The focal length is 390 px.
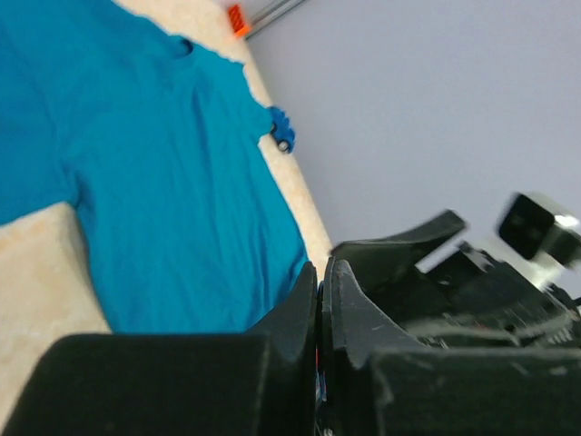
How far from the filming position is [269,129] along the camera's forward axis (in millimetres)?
779

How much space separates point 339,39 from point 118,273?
71.7 cm

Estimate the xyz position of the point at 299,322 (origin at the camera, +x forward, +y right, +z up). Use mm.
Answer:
(87, 2, -23)

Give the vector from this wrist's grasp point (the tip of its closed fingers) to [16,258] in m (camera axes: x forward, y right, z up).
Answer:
(0.165, -0.219, -0.011)

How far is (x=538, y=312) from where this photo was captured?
8.94 inches

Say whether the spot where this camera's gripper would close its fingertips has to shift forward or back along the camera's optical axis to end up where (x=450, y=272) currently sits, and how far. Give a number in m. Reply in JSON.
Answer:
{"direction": "forward", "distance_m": 0.147}

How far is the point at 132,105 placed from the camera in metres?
0.48

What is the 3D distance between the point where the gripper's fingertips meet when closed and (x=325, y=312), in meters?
0.05

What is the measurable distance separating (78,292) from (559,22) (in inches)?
34.31

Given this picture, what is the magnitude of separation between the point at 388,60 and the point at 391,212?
0.33 meters

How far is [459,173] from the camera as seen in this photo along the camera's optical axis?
78.3 centimetres

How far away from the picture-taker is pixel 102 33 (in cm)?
48.0

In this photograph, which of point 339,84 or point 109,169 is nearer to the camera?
point 109,169

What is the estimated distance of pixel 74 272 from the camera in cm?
34.6

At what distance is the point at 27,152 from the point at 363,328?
1.193 feet

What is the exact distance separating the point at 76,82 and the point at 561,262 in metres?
0.48

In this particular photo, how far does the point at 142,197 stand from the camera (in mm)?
442

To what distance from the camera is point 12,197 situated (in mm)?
323

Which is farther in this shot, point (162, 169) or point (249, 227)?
point (249, 227)

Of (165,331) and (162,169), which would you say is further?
(162,169)

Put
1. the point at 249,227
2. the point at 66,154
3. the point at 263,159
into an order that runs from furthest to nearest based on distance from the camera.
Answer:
the point at 263,159
the point at 249,227
the point at 66,154

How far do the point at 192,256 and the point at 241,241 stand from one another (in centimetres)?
10.8

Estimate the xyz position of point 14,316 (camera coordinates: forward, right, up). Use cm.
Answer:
(29.6, -19.5, -7.0)

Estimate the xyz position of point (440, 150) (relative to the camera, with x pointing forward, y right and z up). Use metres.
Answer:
(0.796, 0.315, 0.142)

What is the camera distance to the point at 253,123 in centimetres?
74.1

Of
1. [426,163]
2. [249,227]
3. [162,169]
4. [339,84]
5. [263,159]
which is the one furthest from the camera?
[339,84]

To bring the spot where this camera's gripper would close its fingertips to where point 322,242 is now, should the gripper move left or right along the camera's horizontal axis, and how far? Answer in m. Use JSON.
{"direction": "right", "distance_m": 0.055}
